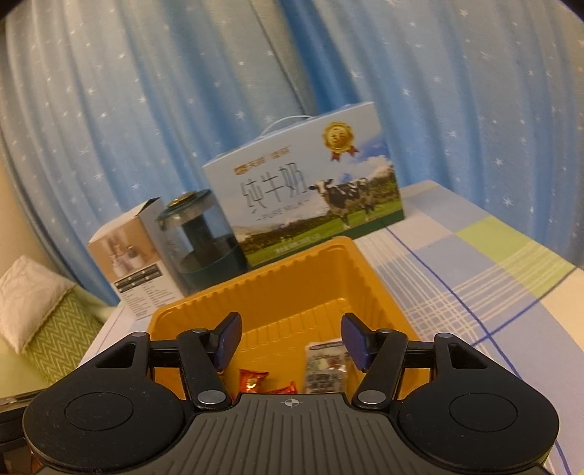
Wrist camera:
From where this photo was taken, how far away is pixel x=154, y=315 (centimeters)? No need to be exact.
Approx. 32 centimeters.
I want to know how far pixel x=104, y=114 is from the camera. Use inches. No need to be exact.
Approx. 25 inches.
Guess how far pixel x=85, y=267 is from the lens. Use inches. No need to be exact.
Approx. 42 inches.
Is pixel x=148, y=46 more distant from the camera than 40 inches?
Nope.
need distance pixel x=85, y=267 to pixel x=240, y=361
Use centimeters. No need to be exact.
Approx. 123 centimeters.
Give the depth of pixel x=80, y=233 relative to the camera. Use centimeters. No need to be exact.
Approx. 93 centimeters.
